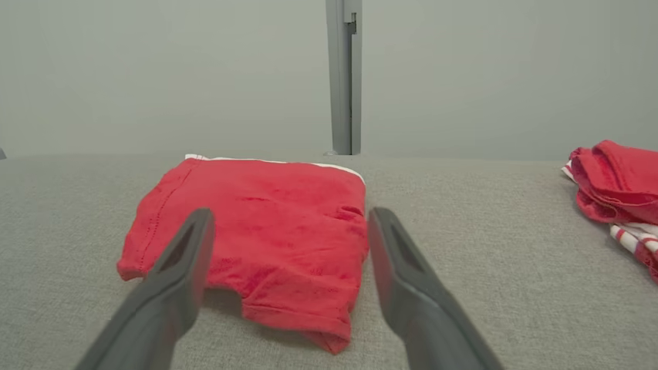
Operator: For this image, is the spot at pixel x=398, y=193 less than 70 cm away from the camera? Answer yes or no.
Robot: Yes
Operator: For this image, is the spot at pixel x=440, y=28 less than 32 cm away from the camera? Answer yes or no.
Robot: No
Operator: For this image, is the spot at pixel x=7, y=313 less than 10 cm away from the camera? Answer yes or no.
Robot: No
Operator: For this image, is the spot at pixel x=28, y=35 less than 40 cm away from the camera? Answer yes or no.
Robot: No
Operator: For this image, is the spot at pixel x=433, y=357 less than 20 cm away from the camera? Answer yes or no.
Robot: Yes
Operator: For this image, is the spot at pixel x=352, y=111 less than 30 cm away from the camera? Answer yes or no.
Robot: No
